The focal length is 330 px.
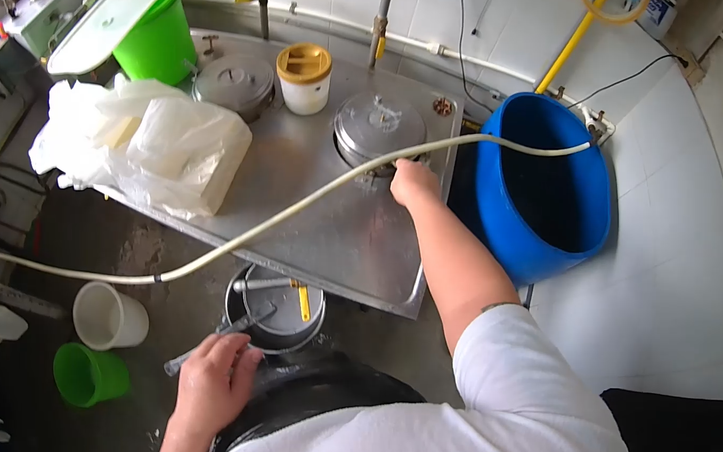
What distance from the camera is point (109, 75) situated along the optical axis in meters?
0.94

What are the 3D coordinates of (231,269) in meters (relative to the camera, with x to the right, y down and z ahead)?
(-0.611, 0.214, 1.465)

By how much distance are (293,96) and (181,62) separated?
0.37 metres

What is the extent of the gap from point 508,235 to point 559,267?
0.871 feet

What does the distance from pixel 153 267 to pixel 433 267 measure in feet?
5.03

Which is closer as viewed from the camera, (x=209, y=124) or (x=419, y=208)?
(x=419, y=208)

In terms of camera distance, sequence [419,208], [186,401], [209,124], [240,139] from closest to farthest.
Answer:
1. [186,401]
2. [419,208]
3. [209,124]
4. [240,139]

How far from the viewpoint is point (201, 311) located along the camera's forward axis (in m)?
1.44

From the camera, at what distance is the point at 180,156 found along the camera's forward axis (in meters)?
0.66

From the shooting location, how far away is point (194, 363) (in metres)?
0.32

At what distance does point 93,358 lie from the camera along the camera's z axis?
0.99 meters

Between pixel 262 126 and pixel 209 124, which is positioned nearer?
pixel 209 124

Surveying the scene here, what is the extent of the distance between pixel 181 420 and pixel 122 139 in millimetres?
734

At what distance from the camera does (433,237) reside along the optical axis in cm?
49.0

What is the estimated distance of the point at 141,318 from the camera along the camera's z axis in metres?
1.22

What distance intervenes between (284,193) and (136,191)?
360mm

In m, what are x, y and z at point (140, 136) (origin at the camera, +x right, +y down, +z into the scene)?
(-0.500, -0.199, 0.603)

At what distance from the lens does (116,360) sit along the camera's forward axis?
111.0cm

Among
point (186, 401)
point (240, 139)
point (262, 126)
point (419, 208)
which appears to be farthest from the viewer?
point (262, 126)

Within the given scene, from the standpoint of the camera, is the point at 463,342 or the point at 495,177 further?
the point at 495,177

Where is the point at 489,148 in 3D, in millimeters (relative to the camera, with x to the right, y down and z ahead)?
(368, -215, 869)

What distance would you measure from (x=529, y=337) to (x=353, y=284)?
49.6cm

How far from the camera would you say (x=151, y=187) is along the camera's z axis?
0.59m
